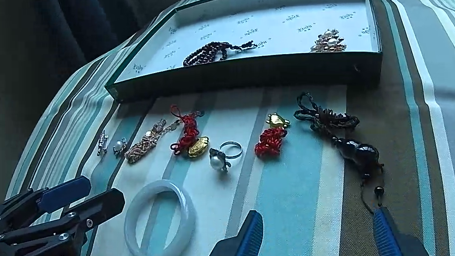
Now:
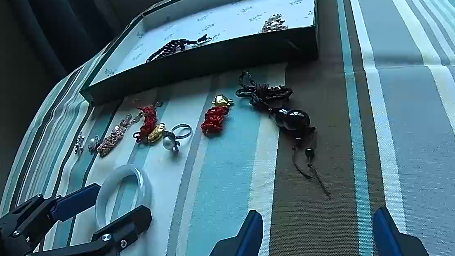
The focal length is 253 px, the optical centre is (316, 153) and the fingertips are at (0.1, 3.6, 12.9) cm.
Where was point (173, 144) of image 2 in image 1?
[223, 165]
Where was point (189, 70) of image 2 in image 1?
[235, 80]
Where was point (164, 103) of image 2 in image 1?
[205, 112]
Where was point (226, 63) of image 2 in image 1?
[279, 78]
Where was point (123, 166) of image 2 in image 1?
[160, 180]
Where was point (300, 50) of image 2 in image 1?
[364, 76]
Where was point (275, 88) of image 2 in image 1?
[339, 116]
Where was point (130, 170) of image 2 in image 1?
[168, 187]
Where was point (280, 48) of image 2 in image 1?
[342, 70]
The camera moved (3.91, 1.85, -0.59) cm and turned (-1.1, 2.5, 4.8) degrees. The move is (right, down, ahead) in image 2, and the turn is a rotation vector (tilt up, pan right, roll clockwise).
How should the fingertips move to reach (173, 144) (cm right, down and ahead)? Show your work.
Same point in image 1: (223, 165)
Lens distortion: too large to triangulate
Depth by eye ≈ 17.8 cm
Right of the camera ≈ -11.4 cm
Down from the camera ≈ -0.7 cm
From the fingertips = (right, down, depth) − fingertips = (-11.4, -0.7, 17.8) − (0.1, 3.6, 12.9) = (-11.5, -4.3, 4.9) cm
Between the fingers? no
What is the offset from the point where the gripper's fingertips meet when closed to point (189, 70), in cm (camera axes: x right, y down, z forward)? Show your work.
Same point in image 1: (235, 80)
Lens distortion: too large to triangulate
Depth by eye ≈ 22.4 cm
Right of the camera ≈ -12.9 cm
Down from the camera ≈ -8.4 cm
From the fingertips = (right, down, depth) − fingertips = (-12.9, -8.4, 22.4) − (0.1, 3.6, 12.9) = (-13.0, -12.0, 9.5) cm
Between the fingers? no
